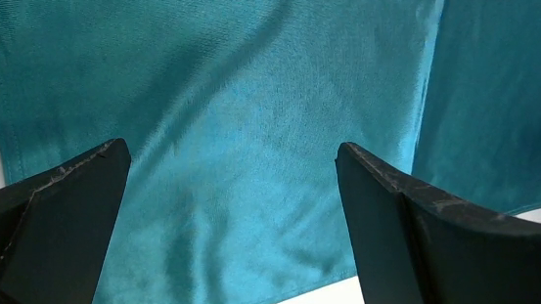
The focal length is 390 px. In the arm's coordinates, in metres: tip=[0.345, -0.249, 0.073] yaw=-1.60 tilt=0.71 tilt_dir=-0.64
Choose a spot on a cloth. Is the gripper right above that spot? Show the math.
Cloth: pixel (235, 59)
Spot straight below the gripper: (186, 109)
Gap right in the picture: about 0.026 m
Gap up in the picture: about 0.025 m
Picture right, in the arm's axes = (cos(yaw), sin(yaw)) = (cos(-1.60), sin(-1.60)) = (-0.029, -1.000)
Picture up, in the arm's axes = (-sin(yaw), cos(yaw)) = (1.000, -0.029)
Move = gap right * picture right + gap up * picture up = 0.026 * (-0.029, -1.000) + 0.025 * (1.000, -0.029) = (0.024, -0.027) m
New position = tip + move = (0.345, -0.249) + (0.024, -0.027) = (0.369, -0.276) m
Length of the move = sqrt(0.024^2 + (-0.027)^2) = 0.036 m
Lined up (within 0.02 m)? 0.036 >= 0.02, so no
